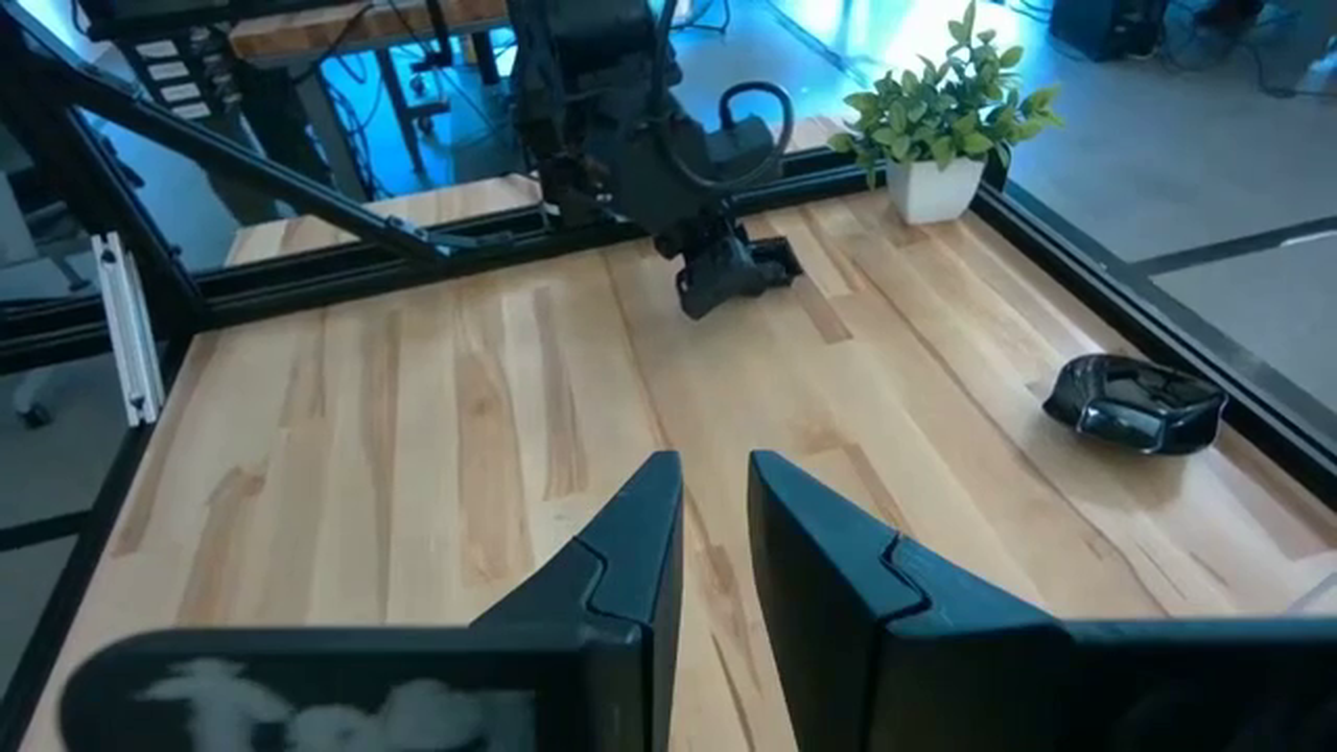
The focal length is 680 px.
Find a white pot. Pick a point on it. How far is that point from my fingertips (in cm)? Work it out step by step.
Where the fingertips would meet: pixel (730, 487), depth ≈ 10.9 cm
White pot: pixel (930, 191), depth ≈ 59.9 cm
Ahead = object depth - fingertip depth = 59.9 - 10.9 = 49.0 cm
Right of the fingertips ≈ 22.4 cm
Down from the fingertips ≈ -17.7 cm
Total distance = sqrt(ahead^2 + right^2 + down^2) = sqrt(49.0^2 + 22.4^2 + (-17.7)^2) = 56.7 cm
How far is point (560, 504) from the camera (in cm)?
43.6
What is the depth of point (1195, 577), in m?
0.363
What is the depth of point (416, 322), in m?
0.591
